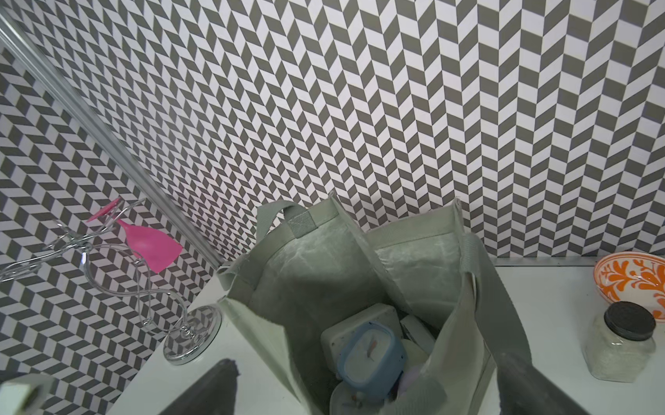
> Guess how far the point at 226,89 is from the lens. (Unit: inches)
About 19.8 inches.
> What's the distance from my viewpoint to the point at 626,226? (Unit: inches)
About 15.1 inches.
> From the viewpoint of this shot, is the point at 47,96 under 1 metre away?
Yes.
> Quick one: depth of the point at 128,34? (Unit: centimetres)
About 51.1 centimetres.
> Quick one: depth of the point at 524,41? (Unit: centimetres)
About 30.8 centimetres.
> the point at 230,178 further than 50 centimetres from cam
Yes.
